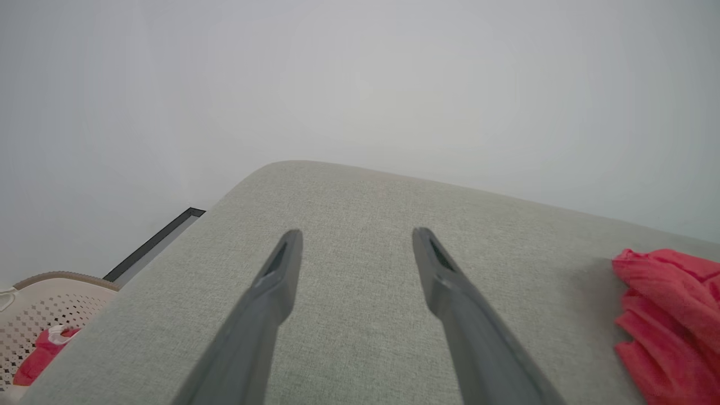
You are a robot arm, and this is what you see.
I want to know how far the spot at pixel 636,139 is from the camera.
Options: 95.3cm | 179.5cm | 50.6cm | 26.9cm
50.6cm
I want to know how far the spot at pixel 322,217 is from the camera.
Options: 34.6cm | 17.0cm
34.6cm
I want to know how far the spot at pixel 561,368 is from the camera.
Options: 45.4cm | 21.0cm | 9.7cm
21.0cm
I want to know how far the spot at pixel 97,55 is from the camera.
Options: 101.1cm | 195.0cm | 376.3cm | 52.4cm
52.4cm
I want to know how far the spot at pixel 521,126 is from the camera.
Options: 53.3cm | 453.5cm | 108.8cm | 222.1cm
53.3cm
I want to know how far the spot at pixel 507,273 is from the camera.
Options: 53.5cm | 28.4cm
28.4cm
